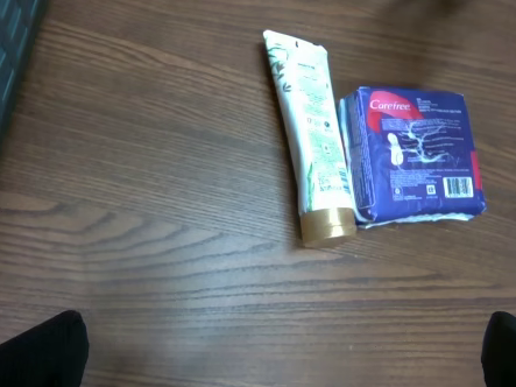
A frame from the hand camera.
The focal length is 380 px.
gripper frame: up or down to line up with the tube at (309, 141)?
down
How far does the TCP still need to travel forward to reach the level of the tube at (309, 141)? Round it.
approximately 25 cm
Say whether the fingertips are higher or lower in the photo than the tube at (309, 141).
lower
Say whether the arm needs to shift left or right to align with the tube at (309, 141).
right
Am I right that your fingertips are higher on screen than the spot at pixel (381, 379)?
yes
